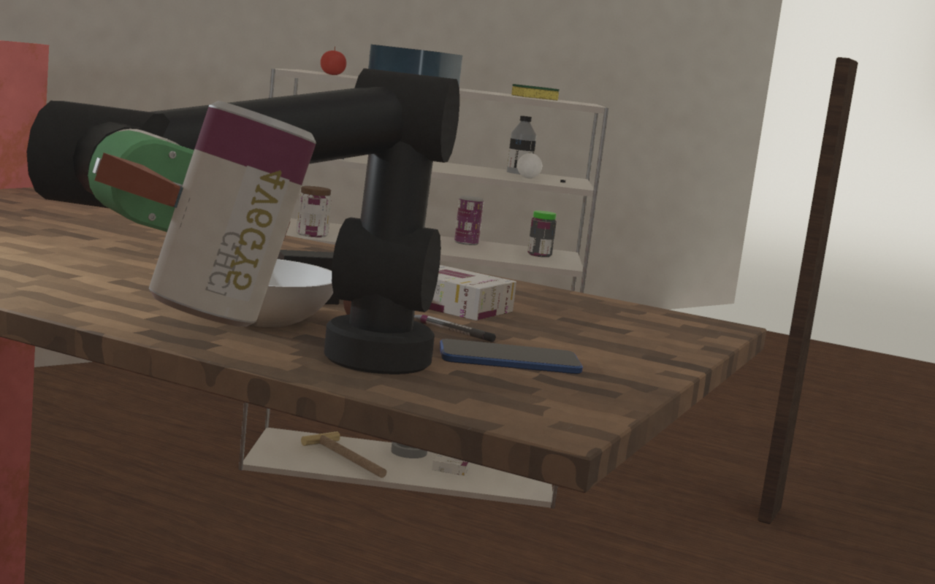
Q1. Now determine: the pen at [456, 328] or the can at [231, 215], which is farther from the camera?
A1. pen

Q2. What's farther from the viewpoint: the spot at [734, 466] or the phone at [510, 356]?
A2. spot at [734, 466]

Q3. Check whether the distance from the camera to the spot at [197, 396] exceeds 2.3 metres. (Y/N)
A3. Y

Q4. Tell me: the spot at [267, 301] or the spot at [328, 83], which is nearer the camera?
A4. spot at [267, 301]

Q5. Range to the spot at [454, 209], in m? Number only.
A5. 4.74

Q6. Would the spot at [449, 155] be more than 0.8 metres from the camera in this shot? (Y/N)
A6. Y

